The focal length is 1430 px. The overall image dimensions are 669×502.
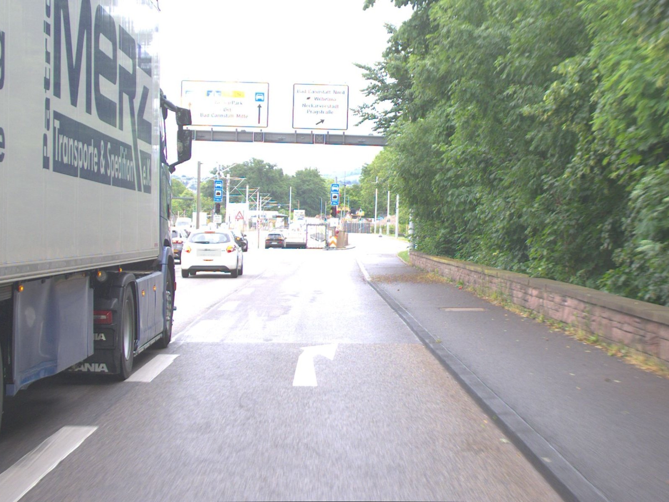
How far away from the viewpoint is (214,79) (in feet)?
219

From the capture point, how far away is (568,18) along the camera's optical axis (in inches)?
963

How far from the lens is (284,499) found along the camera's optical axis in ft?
26.5

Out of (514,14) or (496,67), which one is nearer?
(514,14)

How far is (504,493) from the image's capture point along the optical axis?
8.25 m

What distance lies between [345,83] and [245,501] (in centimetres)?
5965

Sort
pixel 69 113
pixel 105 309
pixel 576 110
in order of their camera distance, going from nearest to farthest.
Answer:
pixel 69 113 < pixel 105 309 < pixel 576 110

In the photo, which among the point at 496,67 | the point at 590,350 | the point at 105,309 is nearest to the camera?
the point at 105,309

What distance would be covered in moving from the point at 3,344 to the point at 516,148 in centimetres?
1988

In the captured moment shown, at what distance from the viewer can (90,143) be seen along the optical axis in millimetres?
10992

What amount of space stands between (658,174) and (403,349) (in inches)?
148

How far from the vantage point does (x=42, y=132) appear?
9118mm

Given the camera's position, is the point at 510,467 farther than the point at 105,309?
No

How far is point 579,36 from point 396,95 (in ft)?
98.6

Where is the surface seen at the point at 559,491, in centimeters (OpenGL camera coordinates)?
(132, -140, -841)

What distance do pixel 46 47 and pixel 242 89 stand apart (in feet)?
190

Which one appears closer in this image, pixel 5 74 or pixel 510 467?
pixel 5 74

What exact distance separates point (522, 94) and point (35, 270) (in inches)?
608

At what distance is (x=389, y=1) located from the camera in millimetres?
39780

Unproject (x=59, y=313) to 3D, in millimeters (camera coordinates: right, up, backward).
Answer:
(-1960, -443, -10189)

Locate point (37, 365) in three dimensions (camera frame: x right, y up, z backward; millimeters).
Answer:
(-1987, -764, -9598)

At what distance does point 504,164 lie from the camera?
103ft

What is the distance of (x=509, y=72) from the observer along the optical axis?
85.3 ft
